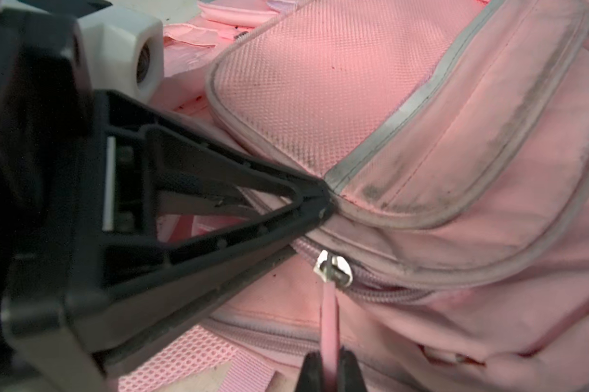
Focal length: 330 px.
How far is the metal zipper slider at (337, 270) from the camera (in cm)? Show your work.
Real size ≈ 1.5 cm
Edge pixels: (316, 261), (352, 277)
Apparent size = sqrt((352 - 316)^2 + (277 - 261)^2) = 39 px
Distance from the camera = focal length * real size / apparent size = 330 * 1.5 / 39 = 12.7 cm
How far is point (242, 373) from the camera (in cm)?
18.6
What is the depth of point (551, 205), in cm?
14.8
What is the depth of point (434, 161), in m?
0.135
